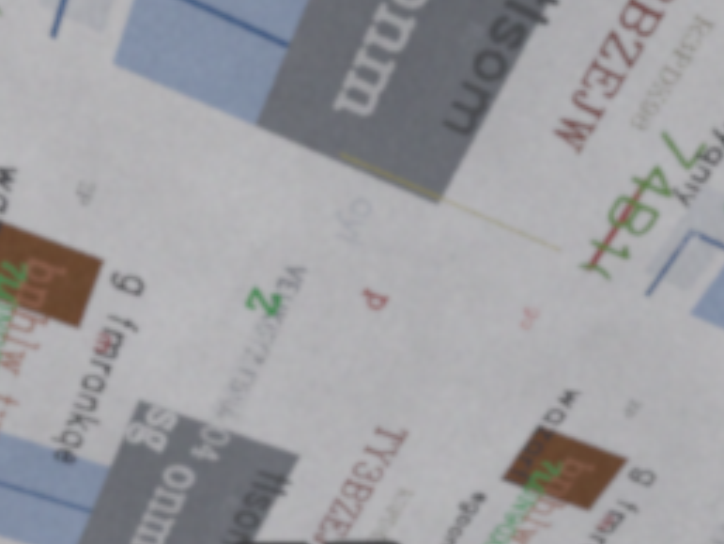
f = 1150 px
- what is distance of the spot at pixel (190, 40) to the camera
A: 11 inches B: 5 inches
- A
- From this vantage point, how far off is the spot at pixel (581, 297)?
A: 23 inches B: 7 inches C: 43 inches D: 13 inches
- D
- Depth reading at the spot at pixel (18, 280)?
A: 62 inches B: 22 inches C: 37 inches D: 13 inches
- D
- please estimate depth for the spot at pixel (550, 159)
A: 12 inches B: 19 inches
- A
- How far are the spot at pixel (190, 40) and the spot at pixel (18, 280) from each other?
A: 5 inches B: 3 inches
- B
